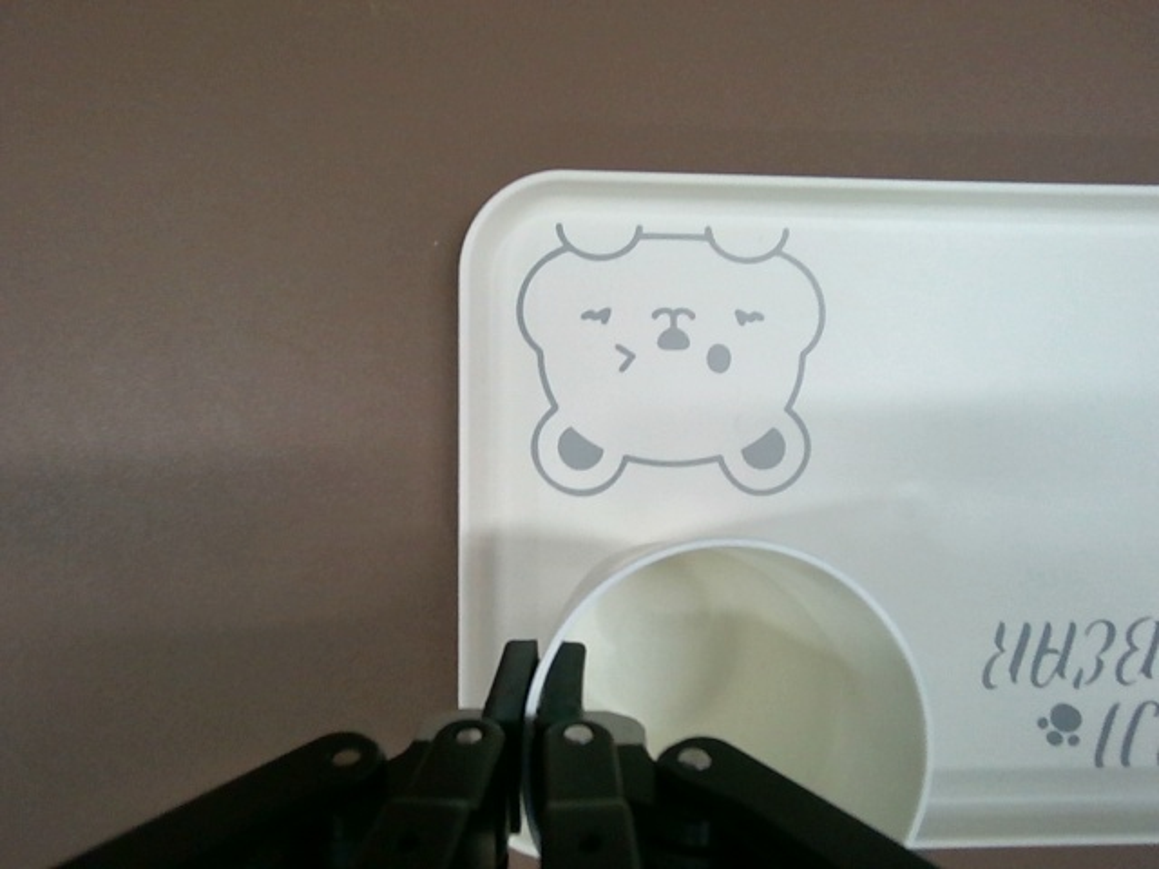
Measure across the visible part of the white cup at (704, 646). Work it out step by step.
Actual span ≈ 8.6 cm
Opposite edges: (575, 601), (927, 724)
Span in pixels = sqrt((927 - 575)^2 + (724 - 601)^2) = 373 px
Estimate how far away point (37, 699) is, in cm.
22.9
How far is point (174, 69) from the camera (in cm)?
23.0
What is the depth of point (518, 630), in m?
0.233
